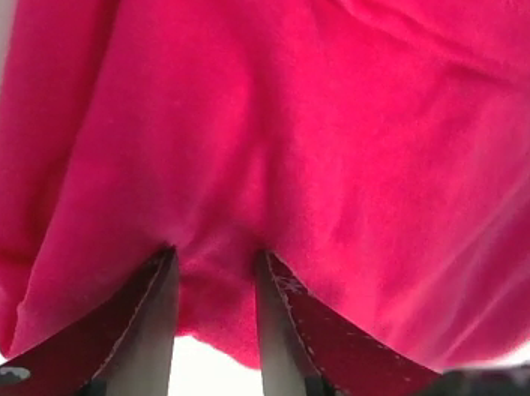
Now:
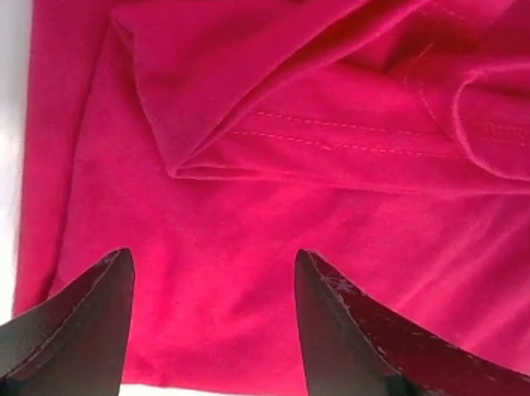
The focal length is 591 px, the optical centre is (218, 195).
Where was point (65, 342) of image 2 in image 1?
on the gripper
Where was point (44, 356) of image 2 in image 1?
on the gripper
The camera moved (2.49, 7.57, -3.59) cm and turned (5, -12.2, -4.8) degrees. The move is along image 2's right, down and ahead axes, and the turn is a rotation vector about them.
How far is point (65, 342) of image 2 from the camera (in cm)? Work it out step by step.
Same point in image 1: it moves with the camera, so can't triangulate
Depth ≈ 8.8 cm
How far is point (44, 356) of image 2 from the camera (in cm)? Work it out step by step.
Same point in image 1: it moves with the camera, so can't triangulate
Depth ≈ 8.2 cm
